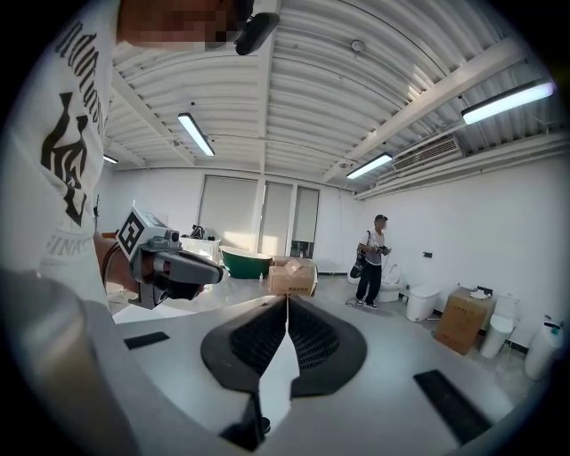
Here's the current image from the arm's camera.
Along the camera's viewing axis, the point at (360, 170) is 2.359 meters out.
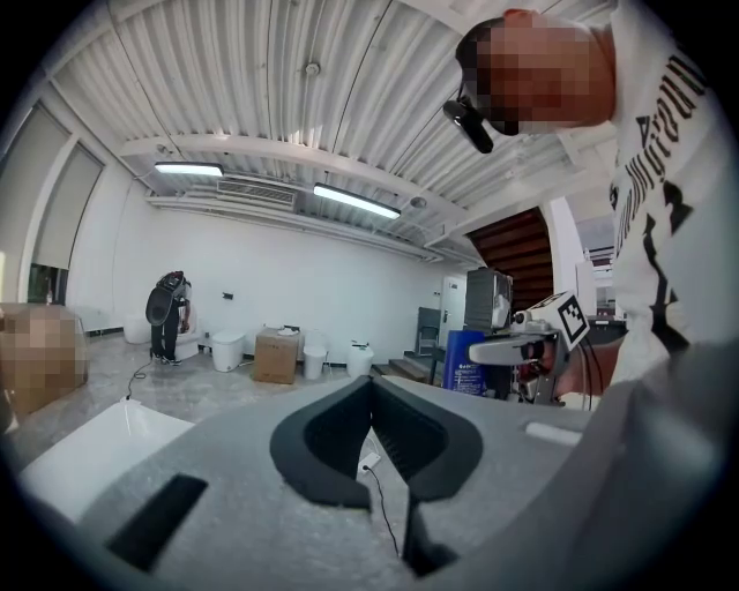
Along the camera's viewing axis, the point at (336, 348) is 3.286 meters out.
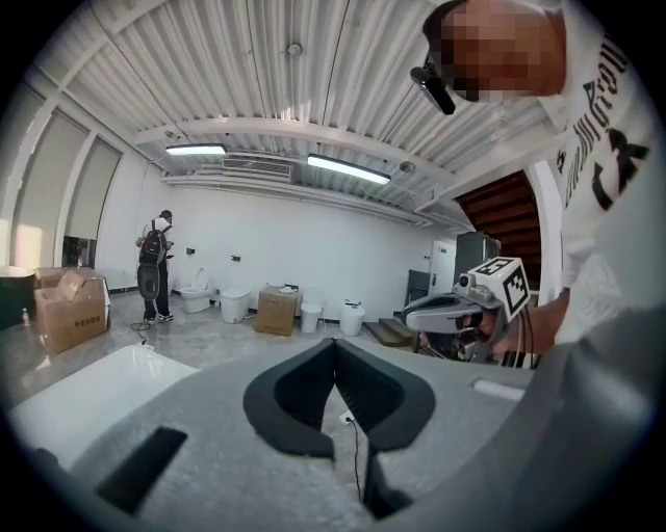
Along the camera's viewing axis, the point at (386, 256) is 3.553 meters out.
